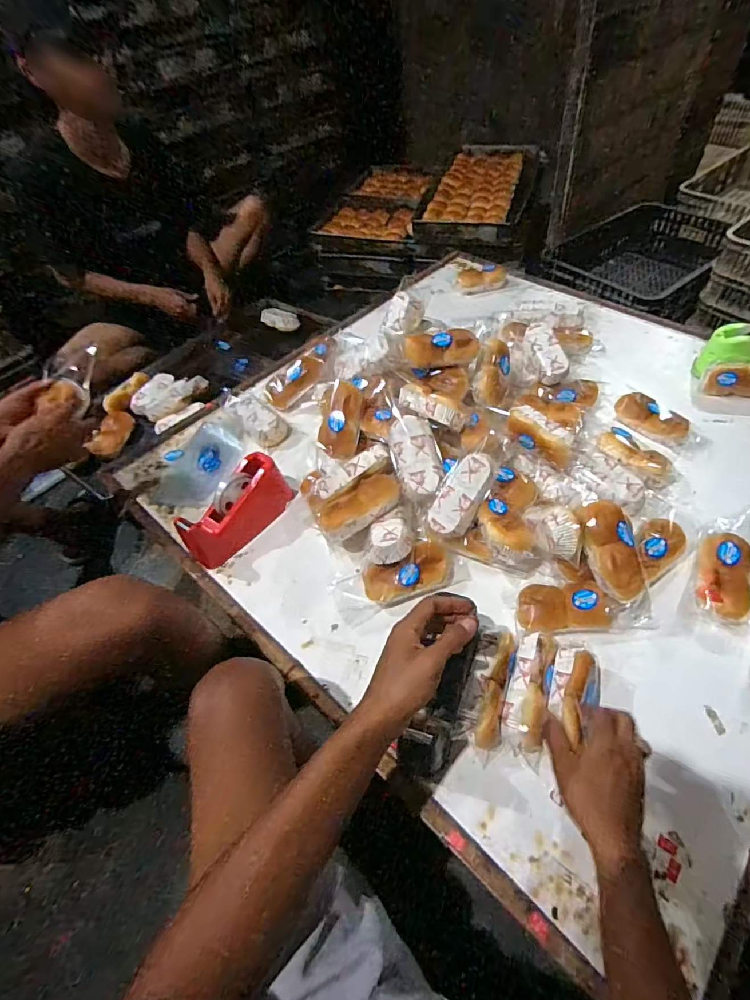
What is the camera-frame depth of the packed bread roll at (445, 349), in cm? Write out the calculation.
Edges: (402, 351), (480, 346)
Actual size across the view ≈ 14.9 cm
Apparent size = √((480 − 402)² + (351 − 346)²) = 78 px
Focal length ≈ 450 px
Distance = focal length × actual size / apparent size = 450 × 14.9 / 78 = 86.0 cm
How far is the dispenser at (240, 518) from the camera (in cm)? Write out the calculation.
Edges: (188, 552), (279, 471)
Actual size across the view ≈ 21.6 cm
Apparent size = √((279 − 188)² + (552 − 471)²) = 122 px
Distance = focal length × actual size / apparent size = 450 × 21.6 / 122 = 79.7 cm
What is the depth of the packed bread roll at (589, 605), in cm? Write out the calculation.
Edges: (516, 609), (646, 607)
Actual size across the view ≈ 19.4 cm
Apparent size = √((646 − 516)² + (609 − 607)²) = 130 px
Distance = focal length × actual size / apparent size = 450 × 19.4 / 130 = 67.2 cm
